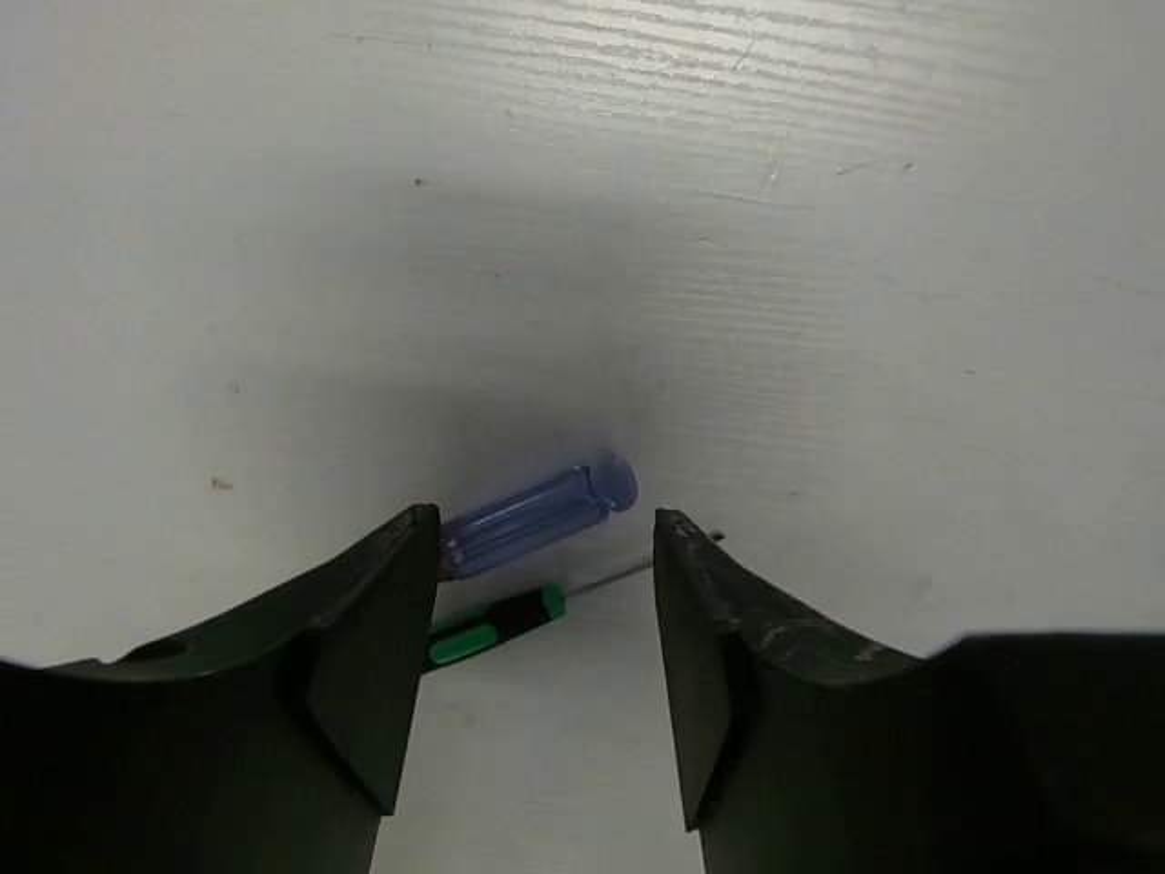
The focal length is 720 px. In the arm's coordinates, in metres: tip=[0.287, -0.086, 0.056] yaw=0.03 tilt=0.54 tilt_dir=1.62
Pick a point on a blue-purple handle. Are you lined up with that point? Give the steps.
Blue-purple handle: pixel (537, 516)
Going straight down, the gripper lands at: (552, 450)
Offset right in the picture ≈ -0.003 m
Offset up in the picture ≈ -0.015 m
Picture right, in the arm's axes = (cos(yaw), sin(yaw)) = (cos(0.03), sin(0.03)) = (1.000, 0.030)
Picture up, in the arm's axes = (-sin(yaw), cos(yaw)) = (-0.030, 1.000)
Move = offset right * picture right + offset up * picture up = -0.003 * (1.000, 0.030) + (-0.015) * (-0.030, 1.000) = (-0.003, -0.015) m
Goal = tip + move = (0.287, -0.086) + (-0.003, -0.015) = (0.284, -0.101) m
Distance to move = sqrt((-0.003)^2 + (-0.015)^2) = 0.015 m
Lined up (within 0.02 m)? 0.015 < 0.02, so yes
